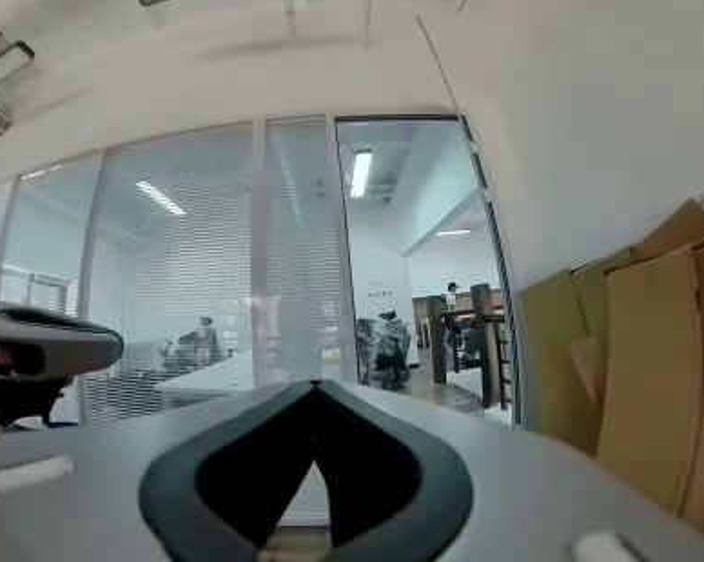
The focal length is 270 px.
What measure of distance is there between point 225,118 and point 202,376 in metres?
1.47

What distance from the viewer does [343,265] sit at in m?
1.35

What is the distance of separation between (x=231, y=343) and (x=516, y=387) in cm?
147.1

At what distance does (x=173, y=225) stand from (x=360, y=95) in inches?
53.52

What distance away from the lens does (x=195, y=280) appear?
4.104 ft

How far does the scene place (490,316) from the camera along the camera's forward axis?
2345 millimetres

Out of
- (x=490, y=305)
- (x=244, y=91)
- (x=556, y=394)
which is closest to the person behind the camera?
(x=556, y=394)

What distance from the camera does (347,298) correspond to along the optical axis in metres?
1.33

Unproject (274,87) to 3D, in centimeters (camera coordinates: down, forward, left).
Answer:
(-121.4, 142.2, 47.0)

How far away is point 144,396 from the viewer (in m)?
1.15

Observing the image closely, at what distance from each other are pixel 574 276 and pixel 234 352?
5.060 ft

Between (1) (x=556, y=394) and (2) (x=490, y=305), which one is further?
(2) (x=490, y=305)

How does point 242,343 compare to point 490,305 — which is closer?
point 242,343

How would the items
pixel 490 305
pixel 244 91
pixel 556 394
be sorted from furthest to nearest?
pixel 490 305
pixel 244 91
pixel 556 394

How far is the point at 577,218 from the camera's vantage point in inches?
42.57

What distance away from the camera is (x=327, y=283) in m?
1.33

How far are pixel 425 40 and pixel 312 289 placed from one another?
6.554 feet

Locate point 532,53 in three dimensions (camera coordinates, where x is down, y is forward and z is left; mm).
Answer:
(-1262, 1120, -1088)

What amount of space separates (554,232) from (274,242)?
143.8 cm

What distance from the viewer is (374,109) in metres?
1.46

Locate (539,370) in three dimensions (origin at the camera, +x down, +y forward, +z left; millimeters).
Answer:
(418, 1116, -847)

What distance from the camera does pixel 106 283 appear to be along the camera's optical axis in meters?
1.19

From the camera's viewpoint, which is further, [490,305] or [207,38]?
[490,305]
